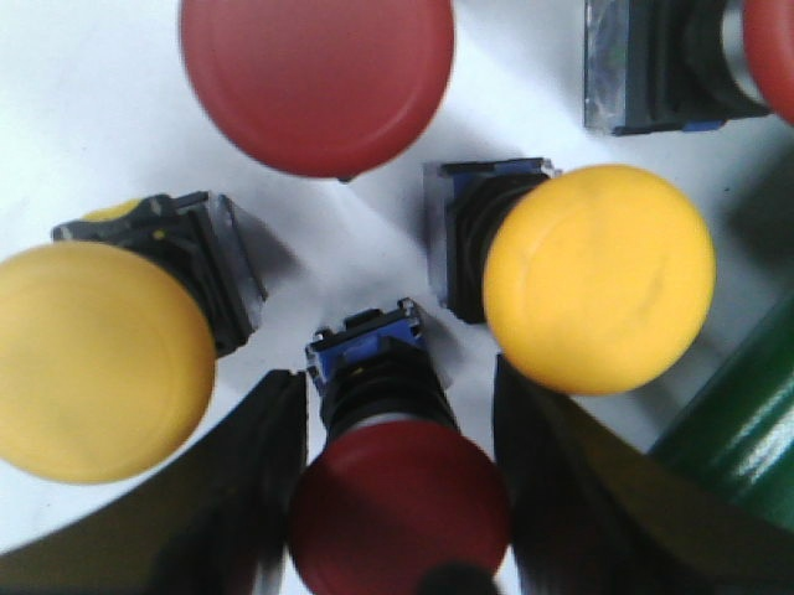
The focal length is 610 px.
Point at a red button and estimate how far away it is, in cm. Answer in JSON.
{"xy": [320, 87], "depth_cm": 8.5}
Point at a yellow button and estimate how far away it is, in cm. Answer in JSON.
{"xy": [602, 267], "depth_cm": 9.6}
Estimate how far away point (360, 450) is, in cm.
10.1
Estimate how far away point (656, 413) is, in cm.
18.8
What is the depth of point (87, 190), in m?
0.157
